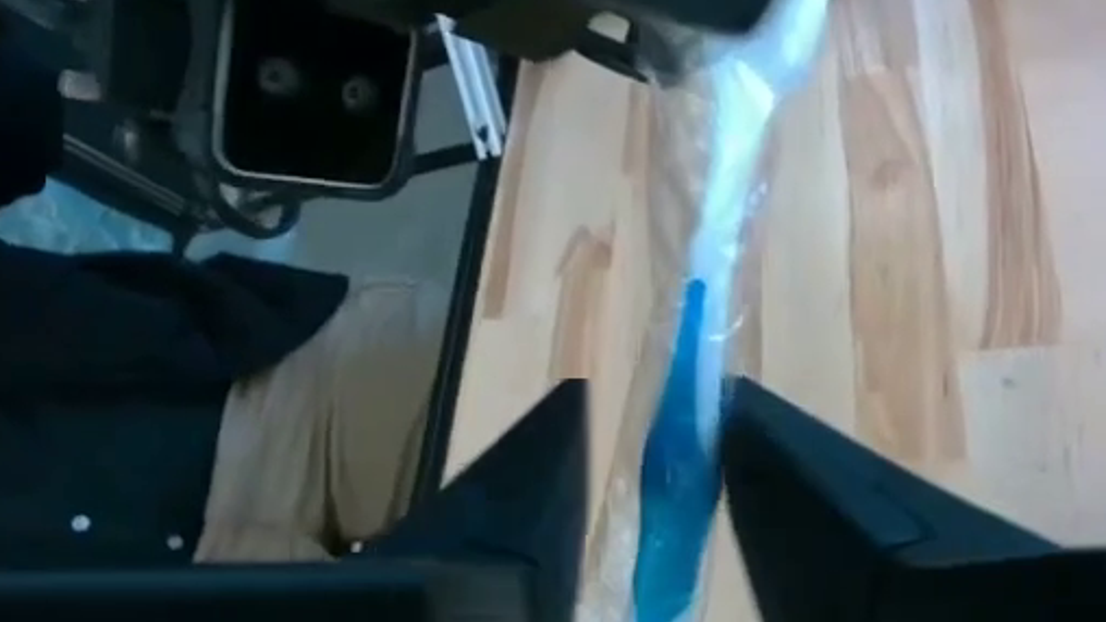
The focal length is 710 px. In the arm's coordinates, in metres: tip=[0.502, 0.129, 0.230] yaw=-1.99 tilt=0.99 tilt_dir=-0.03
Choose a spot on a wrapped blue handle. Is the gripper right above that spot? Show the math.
Wrapped blue handle: pixel (673, 477)
Spot straight below the gripper: (911, 590)
Offset right in the image: about 0.005 m (measured parallel to the ground, though from here the point appears left of the landing spot)
Offset up in the image: about -0.013 m (measured parallel to the ground, though from here the point appears above the landing spot)
Image right, in the arm's axes = (cos(yaw), sin(yaw)) = (cos(-1.99), sin(-1.99)) = (-0.407, -0.913)
Image up, in the arm's axes = (-sin(yaw), cos(yaw)) = (0.913, -0.407)
Move = offset right * image right + offset up * image up = 0.005 * (-0.407, -0.913) + (-0.013) * (0.913, -0.407) = (-0.014, 0.001) m
Goal = tip + move = (0.502, 0.129) + (-0.014, 0.001) = (0.488, 0.130) m
Distance to move = sqrt((-0.014)^2 + 0.001^2) = 0.014 m
Lined up (within 0.02 m)? 0.014 < 0.02, so yes
